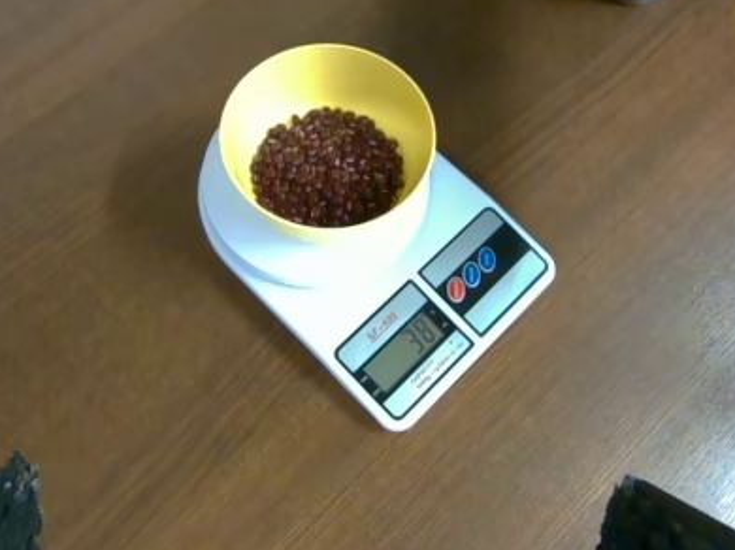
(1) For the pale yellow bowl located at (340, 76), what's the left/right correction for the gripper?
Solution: Right by 0.005 metres
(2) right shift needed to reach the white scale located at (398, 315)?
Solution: Yep
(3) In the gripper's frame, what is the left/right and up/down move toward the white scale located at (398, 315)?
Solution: Right by 0.041 metres, down by 0.105 metres
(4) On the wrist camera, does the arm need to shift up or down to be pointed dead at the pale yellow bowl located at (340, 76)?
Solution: Up
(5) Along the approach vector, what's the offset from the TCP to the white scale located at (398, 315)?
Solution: 0.256 metres
